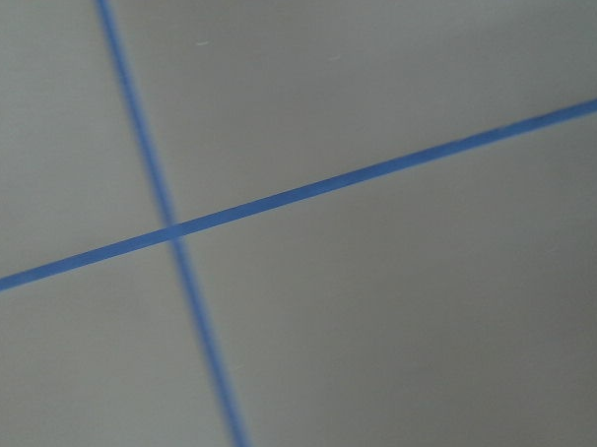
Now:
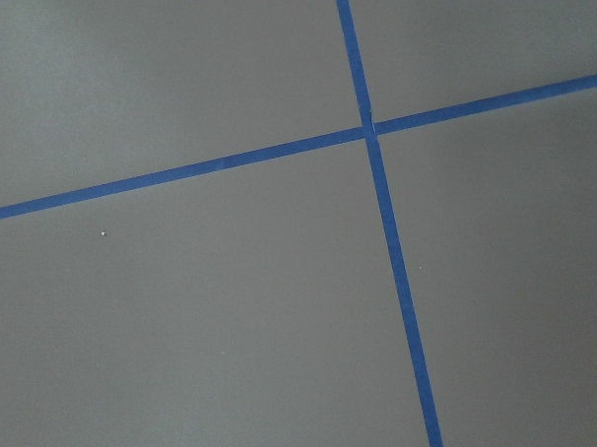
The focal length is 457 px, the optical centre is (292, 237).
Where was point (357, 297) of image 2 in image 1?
[177, 402]
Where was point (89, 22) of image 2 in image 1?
out of view
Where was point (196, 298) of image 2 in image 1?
[17, 416]
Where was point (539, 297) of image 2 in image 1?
[354, 388]
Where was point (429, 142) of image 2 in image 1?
[236, 238]
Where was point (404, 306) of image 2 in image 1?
[224, 408]
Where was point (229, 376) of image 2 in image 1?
out of view
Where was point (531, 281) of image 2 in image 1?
[345, 371]
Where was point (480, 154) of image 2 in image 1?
[286, 247]
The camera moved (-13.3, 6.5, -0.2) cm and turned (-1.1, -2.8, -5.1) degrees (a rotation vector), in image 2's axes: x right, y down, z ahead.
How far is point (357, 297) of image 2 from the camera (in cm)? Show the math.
Match in image 1: (177, 402)
Lens distortion: small
Without the rotation = (177, 402) rotated by (1.1, 2.8, 5.1) degrees = (188, 381)
Parallax in x = 188 - 357 = -169 px
Pixels from centre = 188 - 292 = -104 px
Depth = (focal length * move right - pixels from centre * move ahead) / parallax = (457 * (-13.3) - (-104) * (-0.2)) / (-169) = (-6078.1 - 20.8) / (-169) = -6098.9 / (-169) = 36.1 cm
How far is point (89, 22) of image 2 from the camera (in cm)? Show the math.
Match in image 1: out of view, so can't triangulate
Depth ~ 39.7 cm
